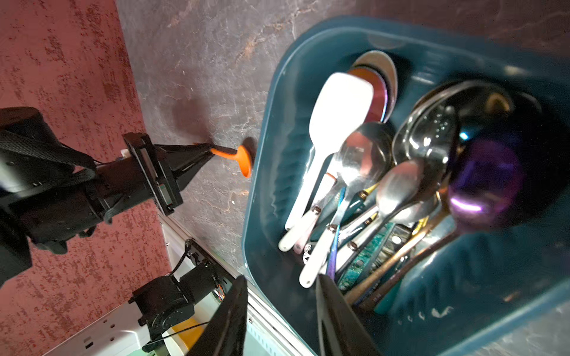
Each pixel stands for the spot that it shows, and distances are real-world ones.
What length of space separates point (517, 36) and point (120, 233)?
797 millimetres

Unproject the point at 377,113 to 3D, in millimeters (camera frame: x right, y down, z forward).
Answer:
(69, -41, 144)

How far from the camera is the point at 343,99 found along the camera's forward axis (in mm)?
146

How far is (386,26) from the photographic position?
8.8 centimetres

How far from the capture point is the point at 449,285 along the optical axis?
13.8cm

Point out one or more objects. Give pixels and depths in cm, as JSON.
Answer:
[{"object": "dark teal storage box", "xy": [271, 185], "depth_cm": 19.2}]

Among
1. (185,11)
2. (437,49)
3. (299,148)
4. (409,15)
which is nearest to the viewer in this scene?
(437,49)

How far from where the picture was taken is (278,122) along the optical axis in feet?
0.501

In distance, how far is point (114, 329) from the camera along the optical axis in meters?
0.311

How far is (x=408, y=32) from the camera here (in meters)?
0.083

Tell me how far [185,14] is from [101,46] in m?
0.327

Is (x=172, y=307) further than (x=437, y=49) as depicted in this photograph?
Yes

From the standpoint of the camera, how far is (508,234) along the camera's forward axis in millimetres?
110

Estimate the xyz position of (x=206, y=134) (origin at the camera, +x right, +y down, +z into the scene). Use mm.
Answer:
(-123, -60, 328)

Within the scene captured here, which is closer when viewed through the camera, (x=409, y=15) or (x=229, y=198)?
(x=409, y=15)

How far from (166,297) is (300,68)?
432 mm

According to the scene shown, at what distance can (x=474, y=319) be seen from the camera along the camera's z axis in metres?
0.105

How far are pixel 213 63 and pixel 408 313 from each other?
0.333 meters
